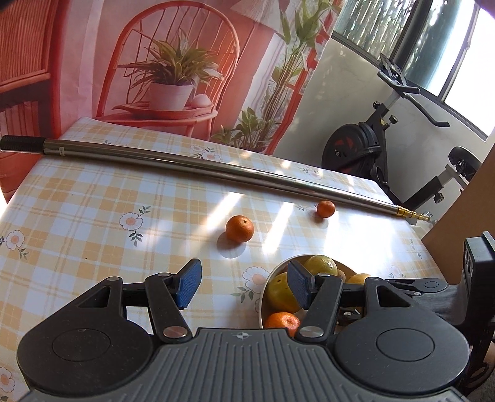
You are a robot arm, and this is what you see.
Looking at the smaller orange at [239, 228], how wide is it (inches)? 1.5
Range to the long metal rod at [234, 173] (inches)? 15.8
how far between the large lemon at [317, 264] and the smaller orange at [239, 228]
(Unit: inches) 4.3
